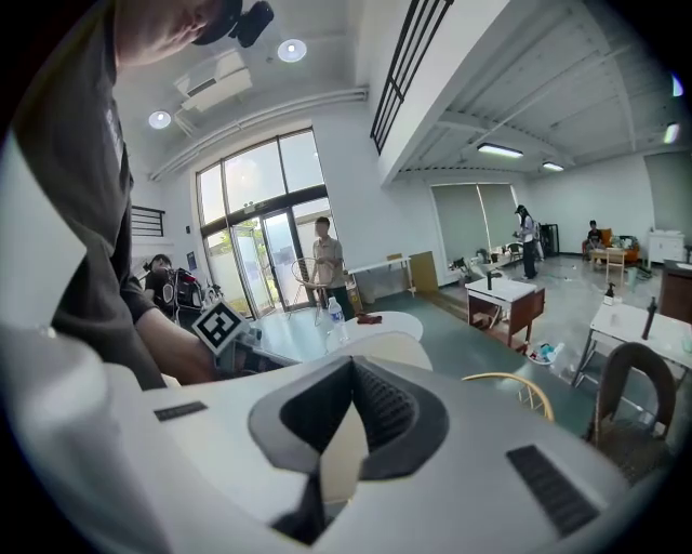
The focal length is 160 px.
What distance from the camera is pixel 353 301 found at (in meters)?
2.80

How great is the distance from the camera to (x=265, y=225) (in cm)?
341.0

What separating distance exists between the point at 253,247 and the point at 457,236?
495.3cm

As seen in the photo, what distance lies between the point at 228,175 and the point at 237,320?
484.0 cm

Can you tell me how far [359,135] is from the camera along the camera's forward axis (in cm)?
303.4

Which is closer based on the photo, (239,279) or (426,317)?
(426,317)

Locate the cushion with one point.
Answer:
(382,347)

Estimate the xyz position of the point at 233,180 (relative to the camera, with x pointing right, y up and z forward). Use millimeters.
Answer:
(-2862, 2336, 3200)

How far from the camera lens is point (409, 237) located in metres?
3.41

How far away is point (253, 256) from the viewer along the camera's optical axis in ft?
11.41

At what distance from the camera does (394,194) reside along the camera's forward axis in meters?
3.28

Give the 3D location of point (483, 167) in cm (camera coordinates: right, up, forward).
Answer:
(354.1, 283.7, 310.4)

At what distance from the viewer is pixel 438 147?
2.23 metres

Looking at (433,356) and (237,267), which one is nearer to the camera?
(433,356)

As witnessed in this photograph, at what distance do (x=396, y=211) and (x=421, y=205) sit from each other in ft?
2.11

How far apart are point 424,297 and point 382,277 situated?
3.004 feet

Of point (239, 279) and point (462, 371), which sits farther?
point (239, 279)

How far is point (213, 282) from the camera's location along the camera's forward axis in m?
3.44
